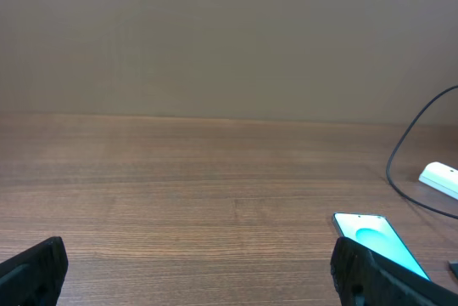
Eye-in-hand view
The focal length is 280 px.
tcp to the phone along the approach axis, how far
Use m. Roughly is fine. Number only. 0.20
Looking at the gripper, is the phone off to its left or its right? right
